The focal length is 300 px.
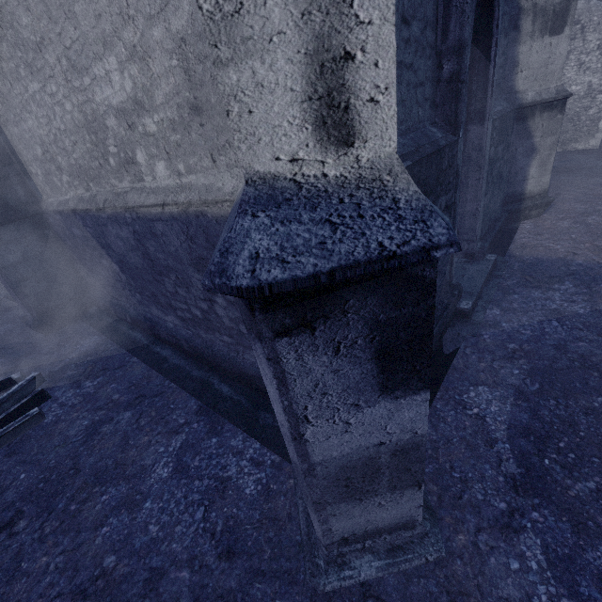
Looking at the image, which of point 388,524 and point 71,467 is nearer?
point 388,524

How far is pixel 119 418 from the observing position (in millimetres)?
3959

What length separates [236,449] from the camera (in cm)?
324

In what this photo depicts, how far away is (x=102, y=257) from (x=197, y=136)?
12.1ft

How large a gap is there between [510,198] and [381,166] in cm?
756

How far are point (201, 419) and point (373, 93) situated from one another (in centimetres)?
377

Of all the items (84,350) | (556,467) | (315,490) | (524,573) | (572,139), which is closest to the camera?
(315,490)

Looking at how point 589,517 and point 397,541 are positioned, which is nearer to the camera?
point 397,541

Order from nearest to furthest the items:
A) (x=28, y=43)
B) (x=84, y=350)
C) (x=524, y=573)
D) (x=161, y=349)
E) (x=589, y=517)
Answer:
(x=524, y=573), (x=589, y=517), (x=28, y=43), (x=161, y=349), (x=84, y=350)

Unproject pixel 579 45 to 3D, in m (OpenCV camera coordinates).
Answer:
(9.63, -8.82, 10.39)

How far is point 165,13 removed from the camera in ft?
6.40

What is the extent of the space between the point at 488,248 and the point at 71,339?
829 cm

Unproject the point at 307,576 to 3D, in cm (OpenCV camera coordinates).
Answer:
(4, 169, 185)

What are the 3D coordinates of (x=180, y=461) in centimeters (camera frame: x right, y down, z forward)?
(-130, 173, 324)

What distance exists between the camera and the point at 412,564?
1.83 m

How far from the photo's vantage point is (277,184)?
0.91 m

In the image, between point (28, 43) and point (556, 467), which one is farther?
point (28, 43)

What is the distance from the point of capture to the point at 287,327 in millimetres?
1013

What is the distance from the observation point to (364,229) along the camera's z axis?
2.83 ft

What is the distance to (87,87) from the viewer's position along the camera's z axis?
2.98 metres

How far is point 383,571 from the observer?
182cm

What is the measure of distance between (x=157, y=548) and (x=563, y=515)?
3.23 metres

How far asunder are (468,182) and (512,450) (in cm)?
398
